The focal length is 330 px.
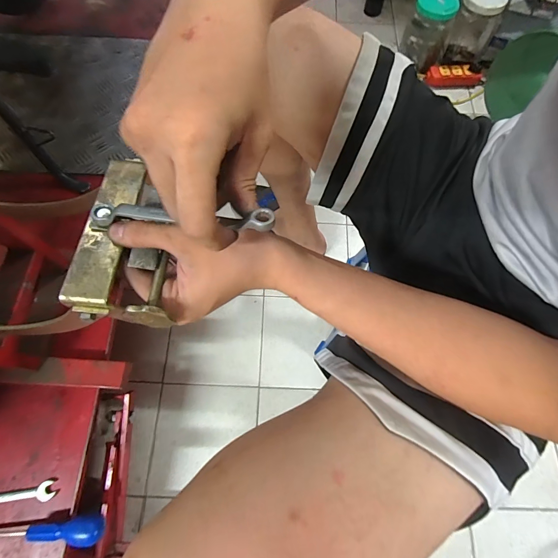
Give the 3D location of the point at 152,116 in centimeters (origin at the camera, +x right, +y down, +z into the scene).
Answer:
(-5.8, -7.5, 15.1)

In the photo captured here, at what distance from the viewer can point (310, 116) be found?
400 mm

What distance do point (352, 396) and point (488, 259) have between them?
0.622ft

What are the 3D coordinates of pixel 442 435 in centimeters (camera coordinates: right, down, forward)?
(11.8, 11.3, 23.6)

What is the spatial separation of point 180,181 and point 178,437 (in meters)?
0.603

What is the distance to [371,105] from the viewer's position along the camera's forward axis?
14.67 inches

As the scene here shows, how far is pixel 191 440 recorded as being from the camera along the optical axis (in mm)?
627

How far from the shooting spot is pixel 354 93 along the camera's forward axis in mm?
366

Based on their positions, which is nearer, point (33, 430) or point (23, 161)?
point (33, 430)

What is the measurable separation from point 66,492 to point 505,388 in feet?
1.759

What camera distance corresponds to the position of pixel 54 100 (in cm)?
68.5

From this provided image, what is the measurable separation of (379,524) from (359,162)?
14.14 inches

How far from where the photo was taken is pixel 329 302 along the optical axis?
0.244 meters

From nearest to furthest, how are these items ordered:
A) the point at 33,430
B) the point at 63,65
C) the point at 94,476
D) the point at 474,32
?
the point at 33,430, the point at 94,476, the point at 63,65, the point at 474,32

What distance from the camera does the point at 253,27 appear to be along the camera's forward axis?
0.170 metres

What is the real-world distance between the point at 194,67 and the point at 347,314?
7.16 inches

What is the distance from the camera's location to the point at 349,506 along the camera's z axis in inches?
7.82

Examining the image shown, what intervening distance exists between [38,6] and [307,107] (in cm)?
81.9

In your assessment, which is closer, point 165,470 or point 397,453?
point 397,453

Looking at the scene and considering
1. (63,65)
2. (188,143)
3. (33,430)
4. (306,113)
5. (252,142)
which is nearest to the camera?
(188,143)

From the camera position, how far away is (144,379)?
2.181ft

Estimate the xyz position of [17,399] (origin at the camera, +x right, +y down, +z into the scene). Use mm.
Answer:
(-385, 178, 482)

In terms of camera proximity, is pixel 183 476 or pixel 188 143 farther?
pixel 183 476
